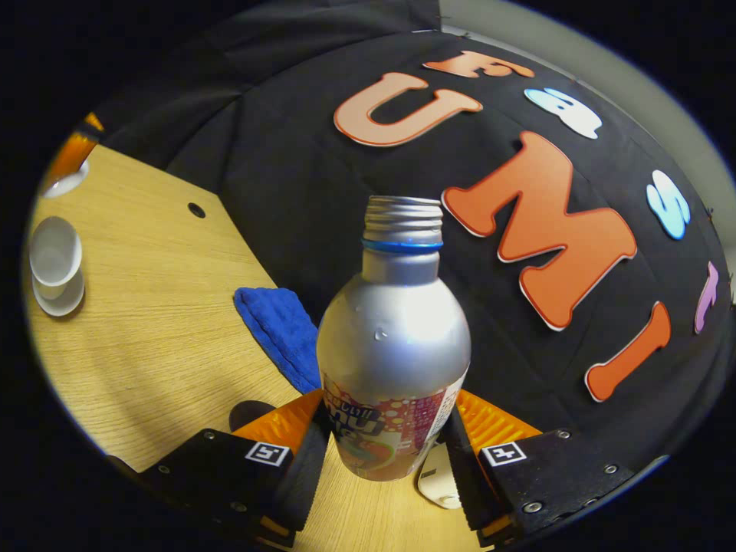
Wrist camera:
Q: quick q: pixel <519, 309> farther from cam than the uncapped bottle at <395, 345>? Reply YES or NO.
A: YES
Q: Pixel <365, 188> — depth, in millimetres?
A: 474
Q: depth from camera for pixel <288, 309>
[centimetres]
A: 41.3
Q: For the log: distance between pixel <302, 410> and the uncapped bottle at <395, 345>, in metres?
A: 0.078
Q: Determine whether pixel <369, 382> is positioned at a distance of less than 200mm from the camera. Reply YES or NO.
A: YES
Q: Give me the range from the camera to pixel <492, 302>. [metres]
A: 0.399
